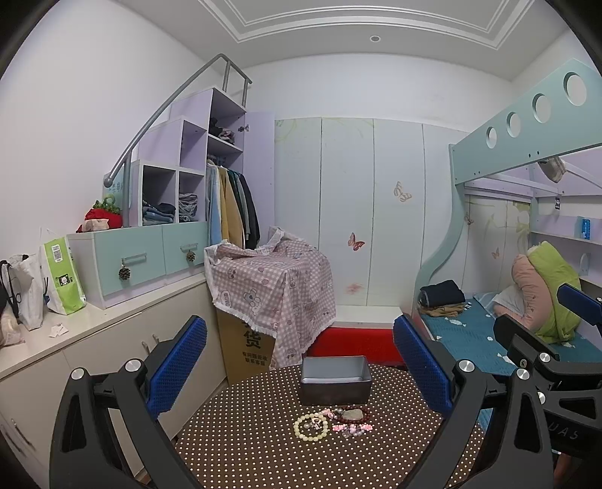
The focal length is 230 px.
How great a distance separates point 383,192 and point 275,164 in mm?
868

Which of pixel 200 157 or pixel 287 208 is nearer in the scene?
pixel 200 157

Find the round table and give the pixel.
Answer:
[263, 451]

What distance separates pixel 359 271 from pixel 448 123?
4.781 ft

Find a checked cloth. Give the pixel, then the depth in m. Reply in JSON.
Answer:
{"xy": [275, 278], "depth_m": 1.061}

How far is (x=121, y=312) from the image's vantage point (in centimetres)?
64.0

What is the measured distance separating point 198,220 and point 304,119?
114.8 cm

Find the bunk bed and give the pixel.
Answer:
(527, 143)

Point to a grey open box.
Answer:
(335, 380)

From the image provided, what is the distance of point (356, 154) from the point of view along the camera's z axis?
5.292 ft

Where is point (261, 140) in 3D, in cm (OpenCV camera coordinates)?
(-32.1, -87.6, 167.1)

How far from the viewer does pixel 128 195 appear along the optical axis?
0.767 meters

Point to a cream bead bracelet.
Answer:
(310,425)

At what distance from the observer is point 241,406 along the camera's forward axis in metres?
0.396

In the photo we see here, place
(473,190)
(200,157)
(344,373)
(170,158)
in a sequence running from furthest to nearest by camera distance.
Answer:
(473,190) > (200,157) > (170,158) > (344,373)

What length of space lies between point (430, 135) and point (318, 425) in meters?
1.914

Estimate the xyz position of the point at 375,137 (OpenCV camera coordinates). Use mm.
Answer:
(562, -876, 1561)

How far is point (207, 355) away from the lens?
3.724 feet

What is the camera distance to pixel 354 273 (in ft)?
5.743

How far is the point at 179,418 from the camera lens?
81.3 centimetres

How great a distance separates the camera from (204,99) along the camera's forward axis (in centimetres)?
118.6

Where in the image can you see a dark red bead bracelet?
[352,414]

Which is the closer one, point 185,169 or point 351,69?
point 185,169
